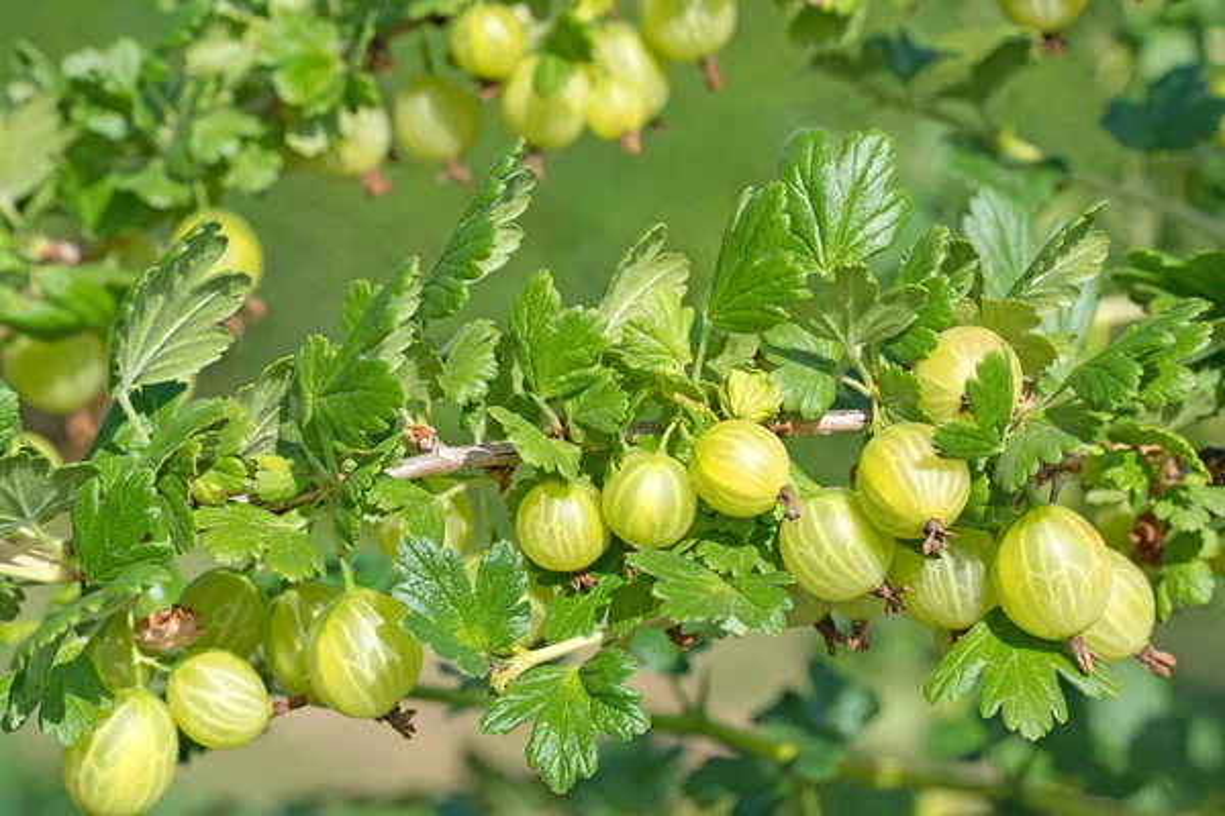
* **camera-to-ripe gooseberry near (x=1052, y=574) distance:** 30 cm
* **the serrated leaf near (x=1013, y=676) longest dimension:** 3 cm
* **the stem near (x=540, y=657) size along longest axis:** 2 cm
